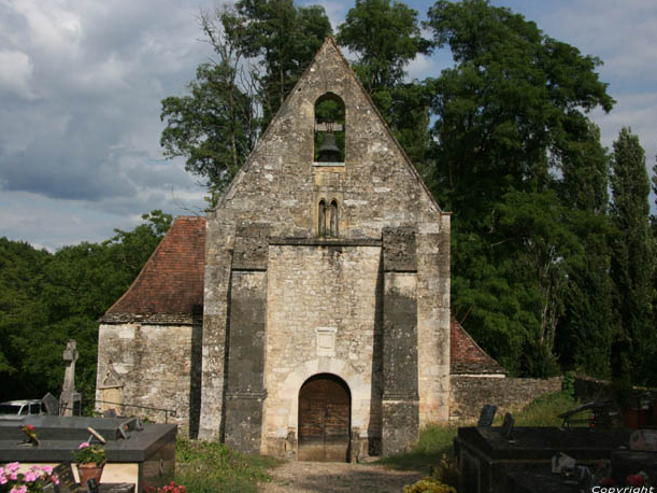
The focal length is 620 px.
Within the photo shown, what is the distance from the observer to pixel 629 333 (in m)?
26.0

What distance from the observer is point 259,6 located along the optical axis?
2882cm

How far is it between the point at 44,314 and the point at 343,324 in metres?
17.8

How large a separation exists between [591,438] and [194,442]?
8808 millimetres

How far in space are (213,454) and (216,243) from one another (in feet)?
16.8

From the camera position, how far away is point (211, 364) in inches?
592

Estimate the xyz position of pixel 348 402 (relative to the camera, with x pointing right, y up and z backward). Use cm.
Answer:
(49, -368, -1472)

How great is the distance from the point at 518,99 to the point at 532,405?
10411 mm

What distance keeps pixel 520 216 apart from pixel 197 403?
1226 centimetres

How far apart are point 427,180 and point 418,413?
48.3ft

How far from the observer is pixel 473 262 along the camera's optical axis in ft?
72.9

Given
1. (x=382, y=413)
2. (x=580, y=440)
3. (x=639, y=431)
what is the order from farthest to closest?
(x=382, y=413) > (x=580, y=440) > (x=639, y=431)

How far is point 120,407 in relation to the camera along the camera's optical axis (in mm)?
16220

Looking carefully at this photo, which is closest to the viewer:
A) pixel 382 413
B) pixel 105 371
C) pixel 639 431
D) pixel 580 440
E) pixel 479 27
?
pixel 639 431

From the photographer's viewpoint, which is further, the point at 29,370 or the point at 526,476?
the point at 29,370

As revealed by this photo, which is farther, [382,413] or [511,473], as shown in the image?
[382,413]

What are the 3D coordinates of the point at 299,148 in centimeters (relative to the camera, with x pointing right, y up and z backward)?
(-72, 245, -1544)

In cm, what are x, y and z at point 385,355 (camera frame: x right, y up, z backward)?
(127, -244, -1385)

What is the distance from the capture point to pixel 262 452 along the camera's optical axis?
1437 cm

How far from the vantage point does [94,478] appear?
7.50m

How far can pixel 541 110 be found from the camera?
21196mm

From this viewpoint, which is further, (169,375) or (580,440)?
(169,375)

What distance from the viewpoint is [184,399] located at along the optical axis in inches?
647
